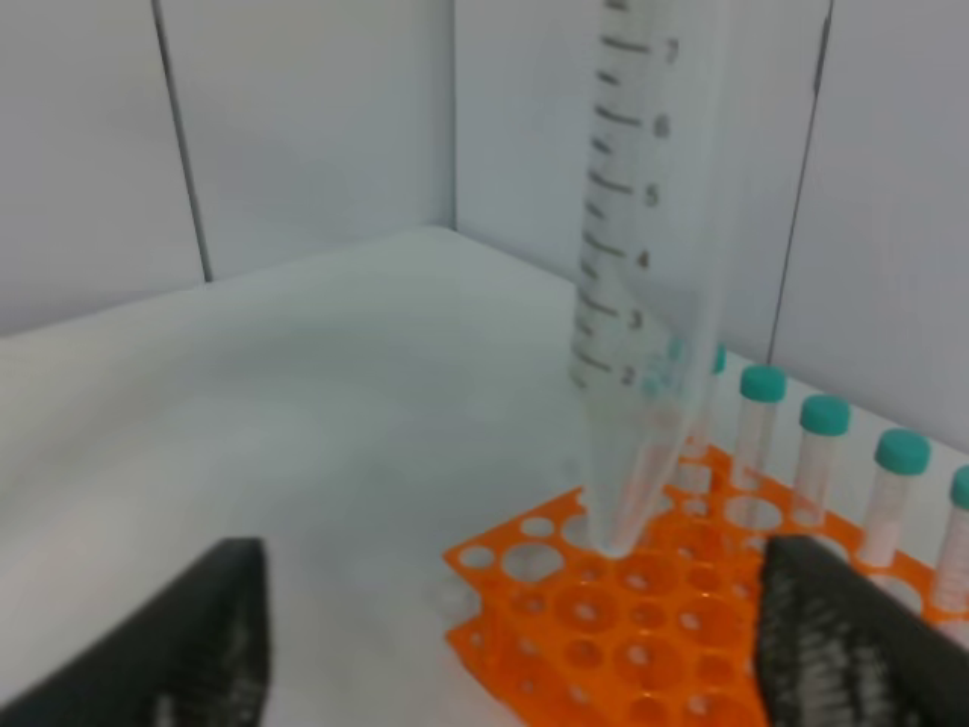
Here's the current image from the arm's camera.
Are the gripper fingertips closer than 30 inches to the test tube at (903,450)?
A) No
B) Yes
B) Yes
